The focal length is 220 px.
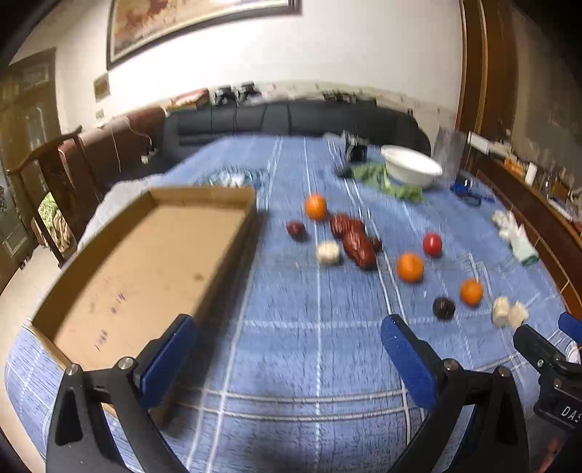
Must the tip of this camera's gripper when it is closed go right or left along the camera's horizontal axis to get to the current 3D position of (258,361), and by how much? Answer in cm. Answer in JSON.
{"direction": "left", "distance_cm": 2.2}

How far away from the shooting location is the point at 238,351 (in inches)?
6.46

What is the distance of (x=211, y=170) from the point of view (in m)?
0.45

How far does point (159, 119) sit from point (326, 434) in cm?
196.8

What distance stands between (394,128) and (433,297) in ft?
4.13

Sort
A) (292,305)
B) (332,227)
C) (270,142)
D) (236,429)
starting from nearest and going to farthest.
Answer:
(236,429)
(292,305)
(332,227)
(270,142)

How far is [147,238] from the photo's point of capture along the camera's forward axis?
267 millimetres

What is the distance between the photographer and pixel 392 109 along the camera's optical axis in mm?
1066

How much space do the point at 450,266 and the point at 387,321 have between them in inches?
8.46

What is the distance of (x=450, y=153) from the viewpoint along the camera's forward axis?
40.5 centimetres

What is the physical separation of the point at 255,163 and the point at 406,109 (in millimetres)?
1220

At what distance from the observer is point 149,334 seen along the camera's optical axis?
0.16m

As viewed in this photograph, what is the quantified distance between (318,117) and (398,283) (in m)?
1.21

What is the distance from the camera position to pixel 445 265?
0.24 m

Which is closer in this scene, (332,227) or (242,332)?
(242,332)

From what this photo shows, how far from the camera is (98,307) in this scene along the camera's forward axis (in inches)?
6.89

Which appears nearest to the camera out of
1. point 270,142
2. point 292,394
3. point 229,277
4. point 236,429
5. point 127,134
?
point 236,429

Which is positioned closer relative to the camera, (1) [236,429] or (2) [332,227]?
(1) [236,429]

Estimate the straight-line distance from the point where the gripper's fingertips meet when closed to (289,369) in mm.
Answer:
60

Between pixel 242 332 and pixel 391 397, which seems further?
pixel 242 332

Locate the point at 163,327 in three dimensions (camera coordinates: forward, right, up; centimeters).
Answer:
(17.1, -11.1, -6.9)

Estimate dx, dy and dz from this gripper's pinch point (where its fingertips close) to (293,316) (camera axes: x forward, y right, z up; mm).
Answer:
(61, 6, -23)

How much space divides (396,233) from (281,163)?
300mm

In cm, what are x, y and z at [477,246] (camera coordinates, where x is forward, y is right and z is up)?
(26.5, 30.9, 0.7)

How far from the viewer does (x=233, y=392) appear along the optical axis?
0.14 meters

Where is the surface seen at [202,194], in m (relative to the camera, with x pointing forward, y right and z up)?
(0.311, -0.127, 0.084)

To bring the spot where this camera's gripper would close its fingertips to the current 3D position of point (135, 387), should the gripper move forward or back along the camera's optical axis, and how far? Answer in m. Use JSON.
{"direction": "back", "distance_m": 0.079}
